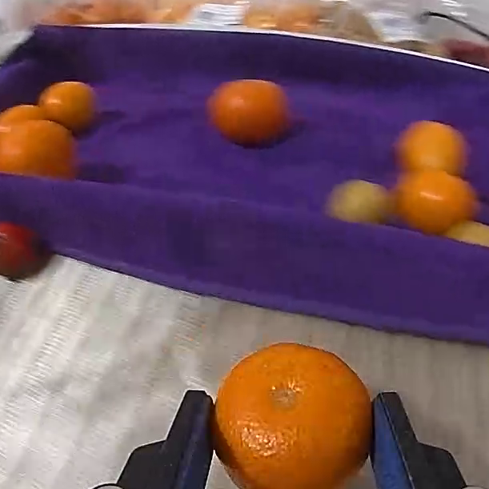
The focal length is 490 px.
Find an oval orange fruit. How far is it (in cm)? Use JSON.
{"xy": [292, 409], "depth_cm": 10.5}
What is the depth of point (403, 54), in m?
0.306
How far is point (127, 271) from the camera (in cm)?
19.1
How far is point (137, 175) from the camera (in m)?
0.239
